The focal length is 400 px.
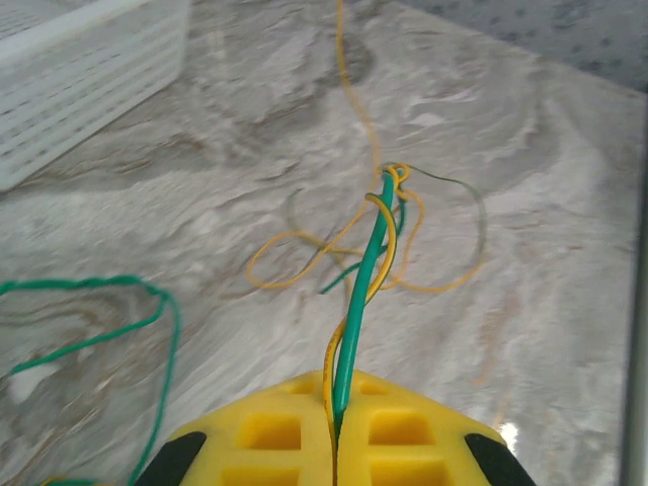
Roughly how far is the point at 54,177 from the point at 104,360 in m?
0.155

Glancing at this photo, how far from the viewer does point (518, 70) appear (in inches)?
18.32

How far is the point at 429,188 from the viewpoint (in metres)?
0.326

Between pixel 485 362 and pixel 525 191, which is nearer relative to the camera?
pixel 485 362

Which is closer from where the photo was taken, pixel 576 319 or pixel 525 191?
pixel 576 319

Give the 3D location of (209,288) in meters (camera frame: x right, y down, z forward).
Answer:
(-0.075, 0.028, 0.249)

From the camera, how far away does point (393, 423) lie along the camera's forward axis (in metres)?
0.072

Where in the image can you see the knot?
(393, 180)

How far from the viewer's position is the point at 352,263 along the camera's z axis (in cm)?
27.3

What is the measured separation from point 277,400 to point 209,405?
15.3 centimetres

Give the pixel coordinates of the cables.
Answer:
[356, 304]

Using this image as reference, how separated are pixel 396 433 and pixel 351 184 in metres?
0.259

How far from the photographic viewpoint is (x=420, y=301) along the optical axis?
0.261 meters

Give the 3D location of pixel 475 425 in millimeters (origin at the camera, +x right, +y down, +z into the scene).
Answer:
(24, 30, 66)

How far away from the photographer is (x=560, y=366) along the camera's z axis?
244mm

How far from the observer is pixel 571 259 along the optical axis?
0.298m

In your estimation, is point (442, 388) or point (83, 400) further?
point (442, 388)

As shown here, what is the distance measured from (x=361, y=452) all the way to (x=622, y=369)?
0.873 feet

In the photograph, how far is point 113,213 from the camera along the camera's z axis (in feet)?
0.898
